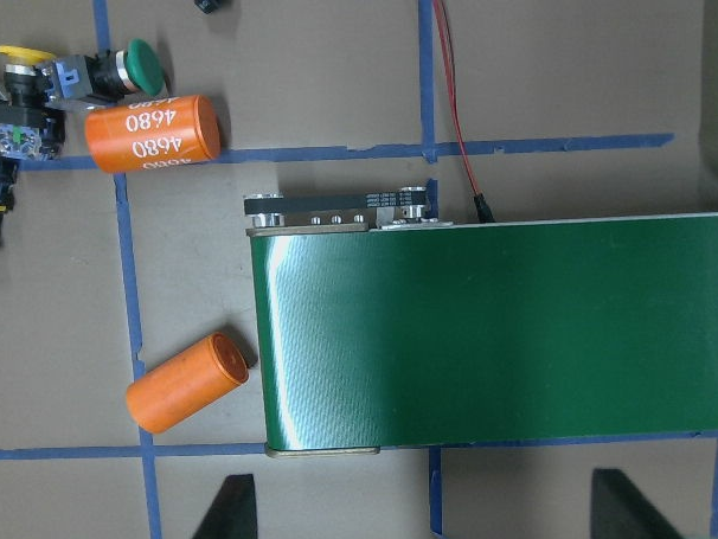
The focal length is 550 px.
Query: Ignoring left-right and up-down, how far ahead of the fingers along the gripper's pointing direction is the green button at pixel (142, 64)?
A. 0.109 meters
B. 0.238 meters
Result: B. 0.238 meters
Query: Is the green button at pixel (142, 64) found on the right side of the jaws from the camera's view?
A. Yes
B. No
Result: B. No
